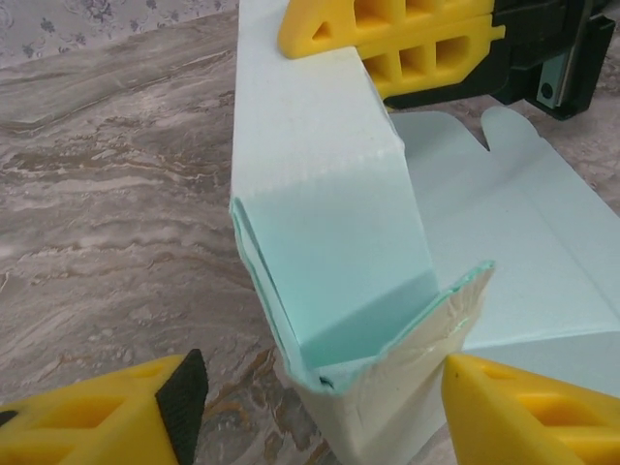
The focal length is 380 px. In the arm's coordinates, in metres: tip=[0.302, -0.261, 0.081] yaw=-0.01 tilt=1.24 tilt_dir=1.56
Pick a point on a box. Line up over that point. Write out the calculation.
Box: at (329, 223)
Where the gripper would land: (320, 376)
Offset right in the image ≈ 0.002 m
Offset up in the image ≈ 0.019 m
Image right, in the arm's axes = (cos(yaw), sin(yaw)) = (cos(-0.01), sin(-0.01)) = (1.000, -0.010)
Image up, in the arm's axes = (-sin(yaw), cos(yaw)) = (0.010, 1.000)
Move = offset right * image right + offset up * image up = 0.002 * (1.000, -0.010) + 0.019 * (0.010, 1.000) = (0.002, 0.019) m
Goal = tip + move = (0.302, -0.261) + (0.002, 0.019) = (0.304, -0.242) m
Length of the move = sqrt(0.002^2 + 0.019^2) = 0.019 m
Lined up before moving (within 0.02 m)? 0.019 < 0.02, so yes
